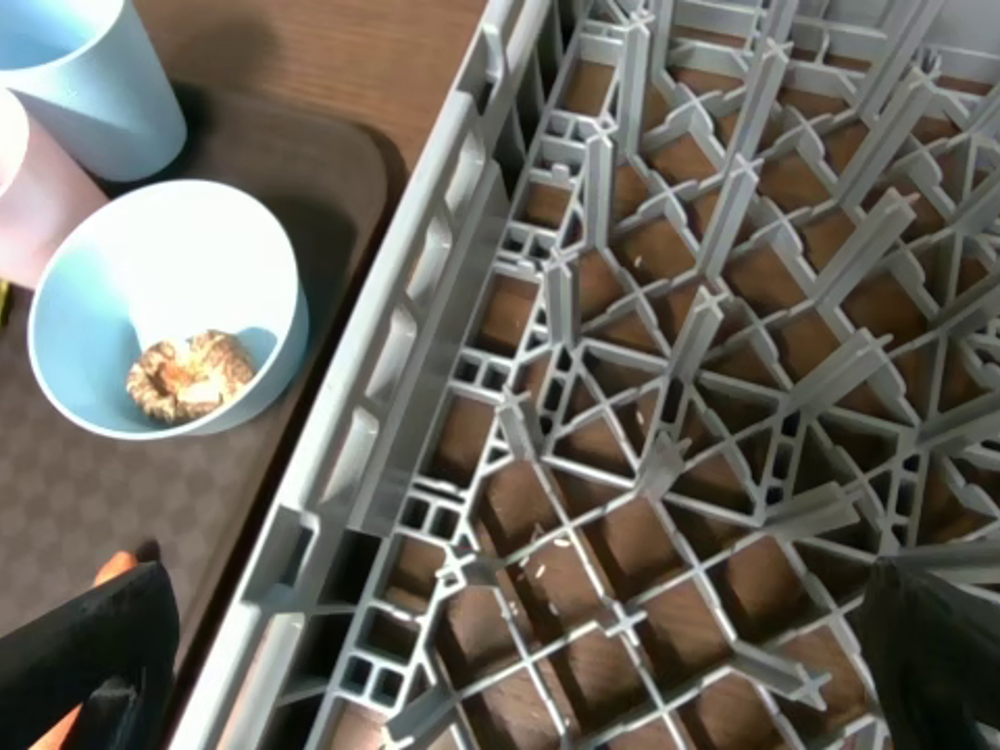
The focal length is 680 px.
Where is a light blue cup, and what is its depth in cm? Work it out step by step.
Location: (176, 267)
Edges: (29, 347), (298, 280)
Size in pixels = √((298 − 29)² + (347 − 280)²) = 277 px
Physical size ≈ 12.0 cm
Depth = focal length × physical size ÷ size in pixels = 680 × 12.0 ÷ 277 = 29.5 cm
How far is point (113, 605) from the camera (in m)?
0.082
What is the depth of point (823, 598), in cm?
26.1
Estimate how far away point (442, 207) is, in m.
0.254
